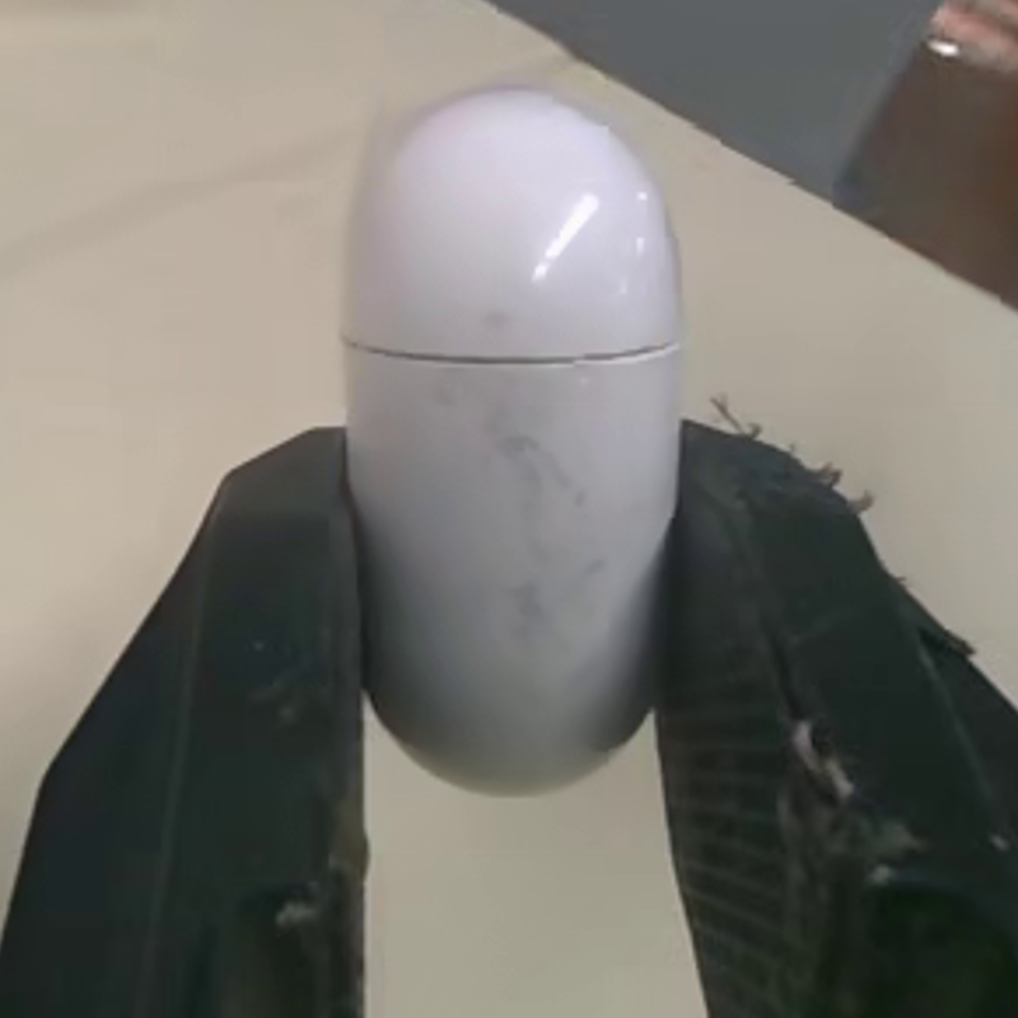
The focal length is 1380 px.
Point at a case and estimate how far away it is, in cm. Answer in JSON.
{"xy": [505, 428], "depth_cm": 7.5}
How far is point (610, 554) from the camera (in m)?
0.078
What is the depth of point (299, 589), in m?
0.073
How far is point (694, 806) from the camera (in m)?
0.075
